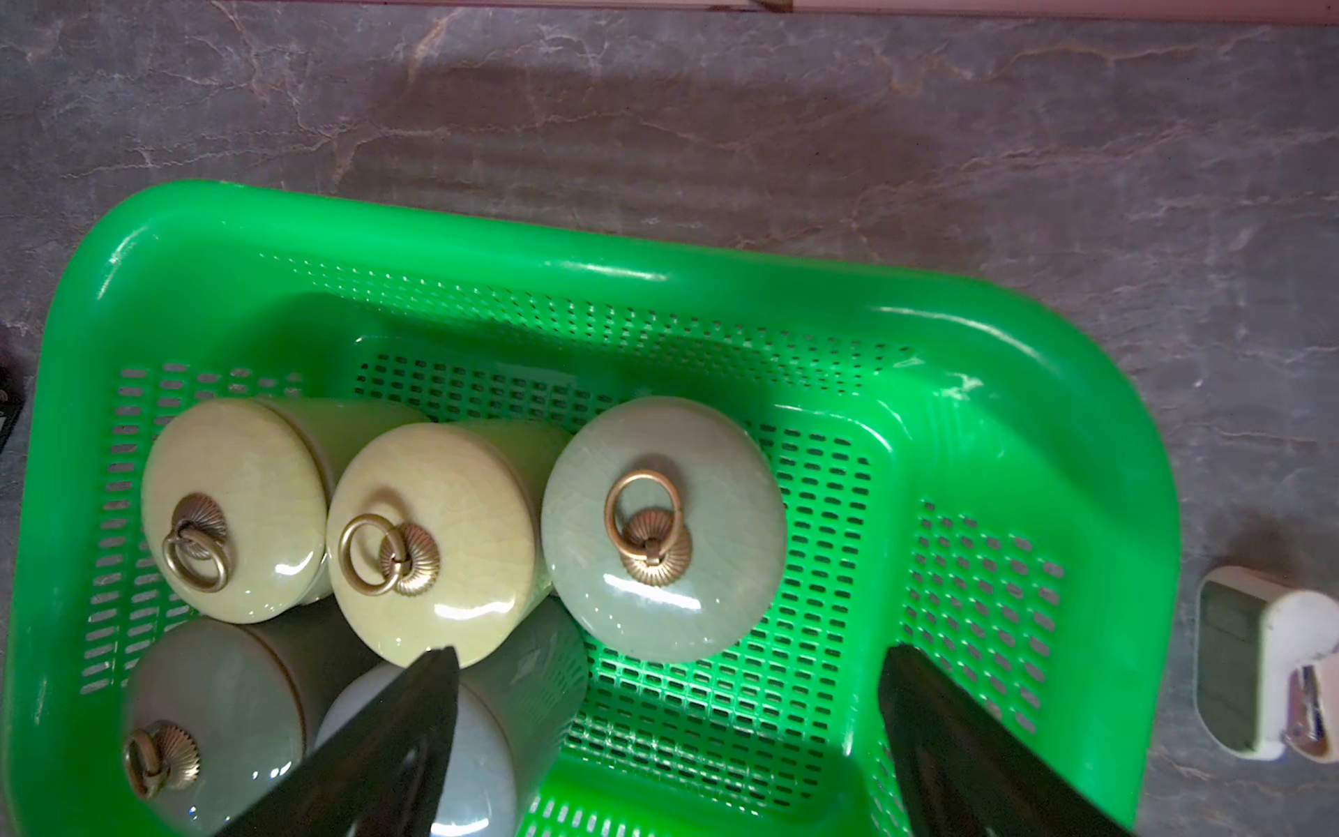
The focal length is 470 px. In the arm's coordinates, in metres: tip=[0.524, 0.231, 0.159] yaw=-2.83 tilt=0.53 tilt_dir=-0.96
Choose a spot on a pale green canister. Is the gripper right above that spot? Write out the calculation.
Pale green canister: pixel (664, 529)
Going straight down, the gripper lands at: (691, 596)
Error right in the picture ≈ -0.008 m
Error up in the picture ≈ 0.020 m
Picture right, in the arm's axes = (cos(yaw), sin(yaw)) = (cos(-2.83), sin(-2.83)) = (-0.952, -0.307)
Picture up, in the arm's axes = (-sin(yaw), cos(yaw)) = (0.307, -0.952)
Move = error right × picture right + error up × picture up = -0.008 × (-0.952, -0.307) + 0.020 × (0.307, -0.952) = (0.014, -0.017) m
New position = tip + move = (0.524, 0.231) + (0.014, -0.017) = (0.538, 0.214) m
Distance to move = √(0.014² + (-0.017)²) = 0.022 m
Lined up (within 0.02 m)? 0.022 ≥ 0.02, so no
